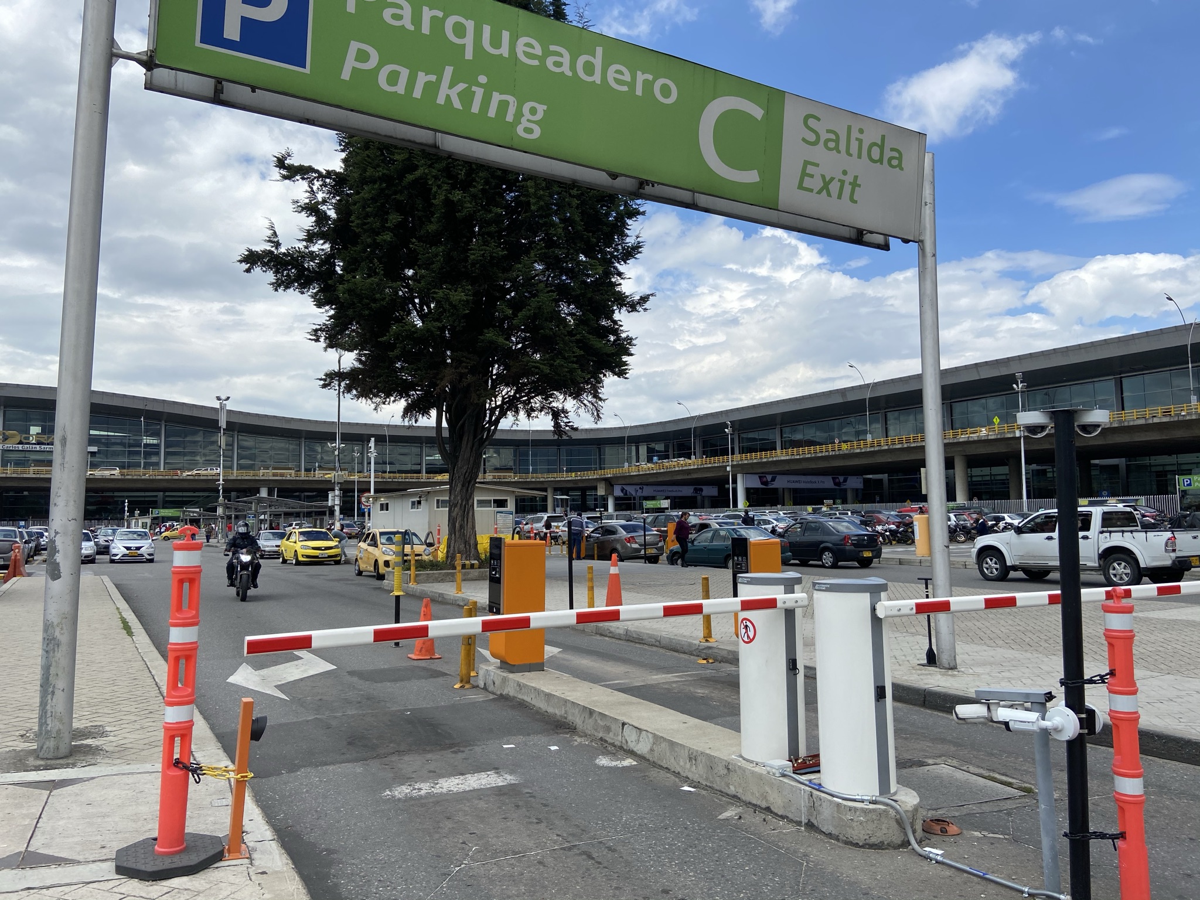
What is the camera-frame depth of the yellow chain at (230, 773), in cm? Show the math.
Edges: (199, 771), (254, 775)
Actual size across the view: about 26.3 cm
Size in pixels = sqrt((254 - 199)^2 + (775 - 771)^2) = 55 px
Focal length: about 850 px
Distance from the camera = focal length * actual size / size in pixels = 850 * 26.3 / 55 = 406.5 cm
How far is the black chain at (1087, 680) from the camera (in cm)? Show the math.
Edges: (1059, 683), (1115, 673)
Actual size across the view: about 23.4 cm
Size in pixels = sqrt((1115 - 1059)^2 + (683 - 673)^2) = 57 px
Distance from the camera = focal length * actual size / size in pixels = 850 * 23.4 / 57 = 348.9 cm
